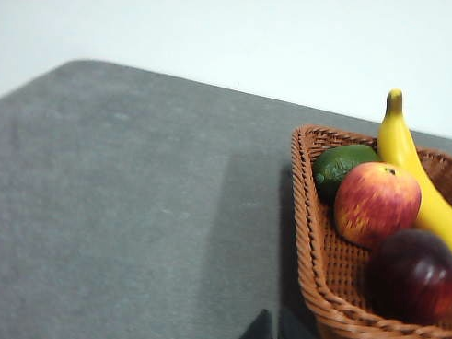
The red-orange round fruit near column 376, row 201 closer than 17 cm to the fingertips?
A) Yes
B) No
B) No
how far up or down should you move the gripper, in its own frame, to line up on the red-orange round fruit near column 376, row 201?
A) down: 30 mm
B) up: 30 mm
A) down: 30 mm
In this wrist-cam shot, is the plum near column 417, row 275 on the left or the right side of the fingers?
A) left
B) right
B) right
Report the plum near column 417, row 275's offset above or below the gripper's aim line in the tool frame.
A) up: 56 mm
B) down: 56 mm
B) down: 56 mm
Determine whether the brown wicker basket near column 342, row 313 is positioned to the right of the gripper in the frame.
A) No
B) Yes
B) Yes
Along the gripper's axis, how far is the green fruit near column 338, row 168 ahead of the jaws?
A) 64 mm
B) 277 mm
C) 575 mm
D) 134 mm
B) 277 mm
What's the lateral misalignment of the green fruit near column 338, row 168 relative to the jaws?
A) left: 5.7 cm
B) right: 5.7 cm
B) right: 5.7 cm
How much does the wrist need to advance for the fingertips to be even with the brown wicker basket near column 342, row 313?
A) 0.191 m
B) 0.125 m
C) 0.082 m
C) 0.082 m
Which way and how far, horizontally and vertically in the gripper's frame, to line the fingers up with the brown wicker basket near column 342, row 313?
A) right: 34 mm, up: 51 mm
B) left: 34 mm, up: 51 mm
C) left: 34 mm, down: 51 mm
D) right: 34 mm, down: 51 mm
D) right: 34 mm, down: 51 mm
